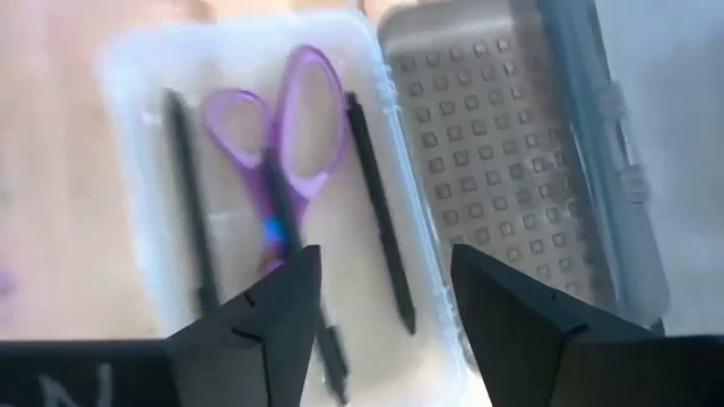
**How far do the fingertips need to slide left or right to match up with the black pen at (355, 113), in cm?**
left: 1.4 cm

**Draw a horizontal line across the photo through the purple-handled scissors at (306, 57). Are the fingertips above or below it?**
below

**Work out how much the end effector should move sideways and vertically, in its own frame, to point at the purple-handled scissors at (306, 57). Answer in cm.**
left: 4.4 cm, then up: 6.0 cm

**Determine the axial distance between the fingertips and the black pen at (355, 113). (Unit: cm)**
12.8 cm

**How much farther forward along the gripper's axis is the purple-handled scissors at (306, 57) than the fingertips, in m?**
0.140 m

